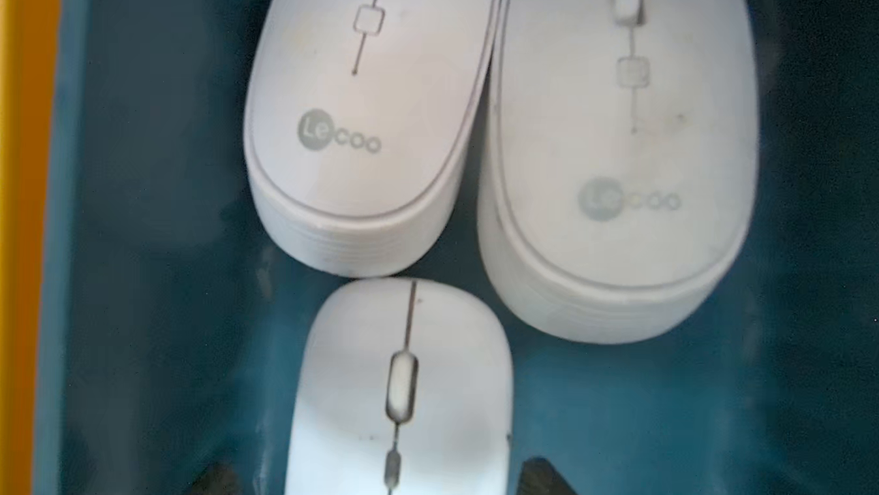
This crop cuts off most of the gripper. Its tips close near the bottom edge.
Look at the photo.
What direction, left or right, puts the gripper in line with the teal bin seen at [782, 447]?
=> right
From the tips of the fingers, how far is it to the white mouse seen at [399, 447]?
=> ~0.5 in
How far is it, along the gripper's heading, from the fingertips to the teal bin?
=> ~0.5 in
